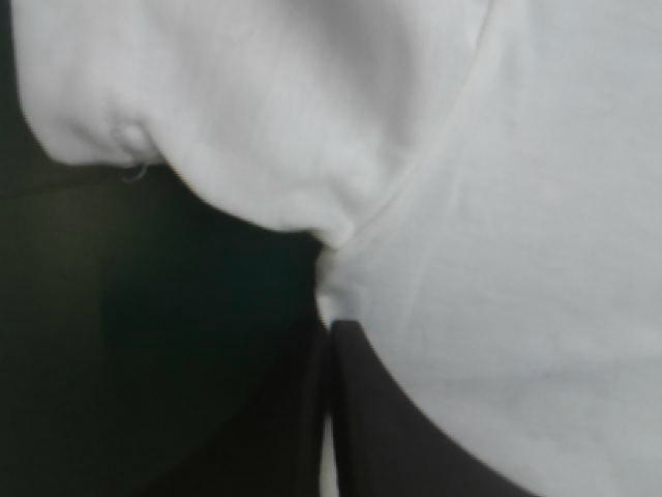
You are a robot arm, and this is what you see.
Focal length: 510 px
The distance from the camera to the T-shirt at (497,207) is 0.12 meters.
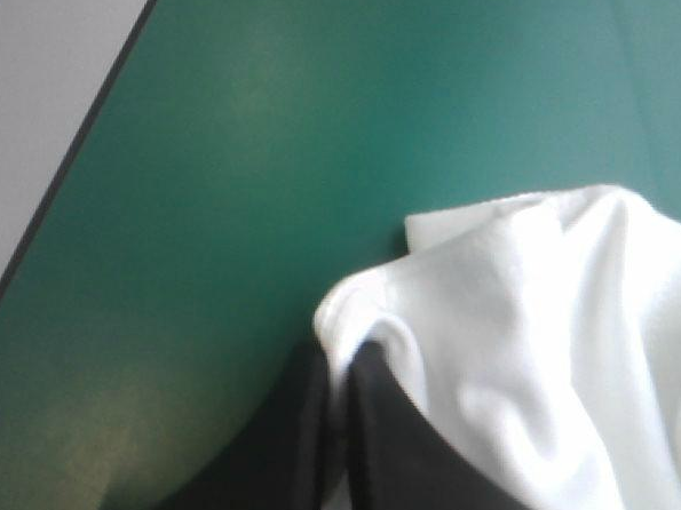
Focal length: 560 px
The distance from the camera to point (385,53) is 0.15 meters.
